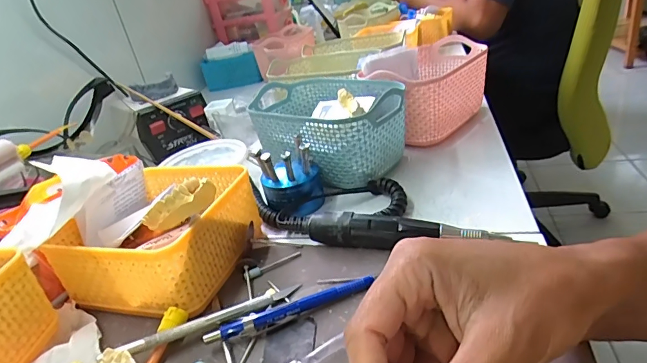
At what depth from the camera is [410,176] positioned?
44.0cm

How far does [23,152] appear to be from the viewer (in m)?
0.471

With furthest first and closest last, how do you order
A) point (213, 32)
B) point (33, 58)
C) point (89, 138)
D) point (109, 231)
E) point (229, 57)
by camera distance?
point (213, 32) → point (229, 57) → point (33, 58) → point (89, 138) → point (109, 231)

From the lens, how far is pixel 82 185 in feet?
1.021

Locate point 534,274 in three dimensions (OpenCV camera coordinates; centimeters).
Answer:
(9.0, 4.0, 17.9)

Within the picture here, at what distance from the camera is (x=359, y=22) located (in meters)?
1.003

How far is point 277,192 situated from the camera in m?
0.398

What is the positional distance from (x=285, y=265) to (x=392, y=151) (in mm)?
176

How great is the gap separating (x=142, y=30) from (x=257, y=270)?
93.5cm

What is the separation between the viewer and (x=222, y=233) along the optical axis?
1.087 ft

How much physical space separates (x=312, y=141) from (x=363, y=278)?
0.555ft

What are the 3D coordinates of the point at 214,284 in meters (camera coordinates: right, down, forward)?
(-0.084, 0.079, 0.320)

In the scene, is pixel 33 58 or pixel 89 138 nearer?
pixel 89 138

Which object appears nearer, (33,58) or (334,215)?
(334,215)

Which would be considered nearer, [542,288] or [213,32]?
[542,288]

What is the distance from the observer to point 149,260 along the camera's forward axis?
0.282 metres

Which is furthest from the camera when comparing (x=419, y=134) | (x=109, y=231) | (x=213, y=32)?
(x=213, y=32)

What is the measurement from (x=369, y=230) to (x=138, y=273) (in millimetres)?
171

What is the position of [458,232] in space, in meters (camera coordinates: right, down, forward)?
(0.105, 0.039, 0.324)

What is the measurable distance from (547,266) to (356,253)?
0.173 meters

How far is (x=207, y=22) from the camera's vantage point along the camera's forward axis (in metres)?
1.074

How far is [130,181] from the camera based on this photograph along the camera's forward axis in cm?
38.8

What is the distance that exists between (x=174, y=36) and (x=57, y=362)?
3.142 feet
